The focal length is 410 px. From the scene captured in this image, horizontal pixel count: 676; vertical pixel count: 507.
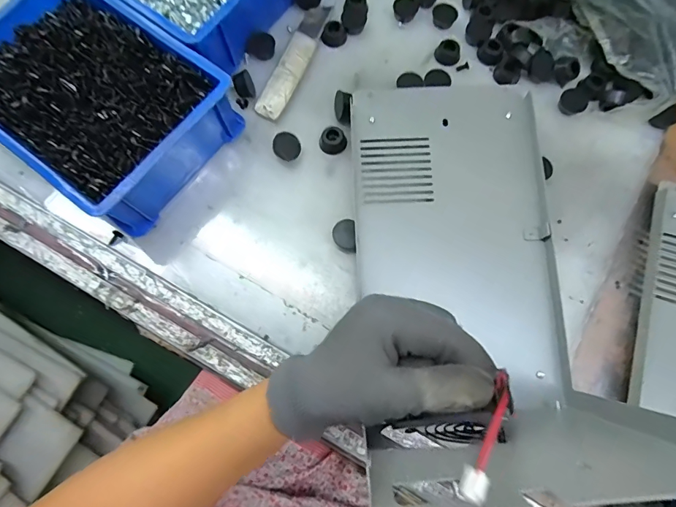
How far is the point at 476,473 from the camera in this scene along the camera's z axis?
0.143 m

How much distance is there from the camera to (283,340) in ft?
1.108

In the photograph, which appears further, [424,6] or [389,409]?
[424,6]

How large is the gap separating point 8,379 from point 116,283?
51.7 centimetres

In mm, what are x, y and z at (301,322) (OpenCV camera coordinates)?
(-29, 56, 338)

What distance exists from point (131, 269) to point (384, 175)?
0.735ft

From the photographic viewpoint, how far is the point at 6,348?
0.733 m

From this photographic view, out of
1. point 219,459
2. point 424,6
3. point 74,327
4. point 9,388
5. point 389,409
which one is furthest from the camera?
point 74,327

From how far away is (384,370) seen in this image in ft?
0.743

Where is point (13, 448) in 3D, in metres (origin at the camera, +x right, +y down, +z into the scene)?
(-0.503, 0.304, 0.668)

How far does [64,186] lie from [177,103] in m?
0.100

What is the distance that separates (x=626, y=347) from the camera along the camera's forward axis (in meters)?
0.318

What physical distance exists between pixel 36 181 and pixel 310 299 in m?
0.263

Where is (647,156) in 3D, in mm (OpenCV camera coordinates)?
(281, -88, 357)

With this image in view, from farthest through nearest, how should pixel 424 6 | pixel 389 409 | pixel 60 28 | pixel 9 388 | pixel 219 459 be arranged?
1. pixel 9 388
2. pixel 424 6
3. pixel 60 28
4. pixel 219 459
5. pixel 389 409

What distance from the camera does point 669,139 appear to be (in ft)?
1.191

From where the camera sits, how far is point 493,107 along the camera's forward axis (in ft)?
1.150

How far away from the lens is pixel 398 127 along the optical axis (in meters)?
0.354

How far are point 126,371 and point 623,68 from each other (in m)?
0.997

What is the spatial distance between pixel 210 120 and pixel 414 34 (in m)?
0.221

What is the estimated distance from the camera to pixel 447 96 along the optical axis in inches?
14.16

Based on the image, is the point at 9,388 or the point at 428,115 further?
the point at 9,388

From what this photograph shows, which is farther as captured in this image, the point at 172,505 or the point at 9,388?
the point at 9,388
